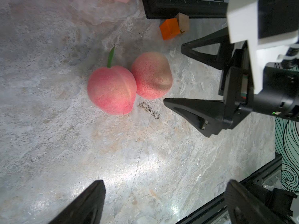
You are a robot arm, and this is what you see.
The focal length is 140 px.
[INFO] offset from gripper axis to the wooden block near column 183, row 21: 1.7 inches right and 4.6 inches up.
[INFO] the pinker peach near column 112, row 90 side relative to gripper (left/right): Left.
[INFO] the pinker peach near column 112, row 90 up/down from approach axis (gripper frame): 0.8 inches up.
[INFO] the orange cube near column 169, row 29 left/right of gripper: Right.
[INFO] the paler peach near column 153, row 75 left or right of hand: Left.
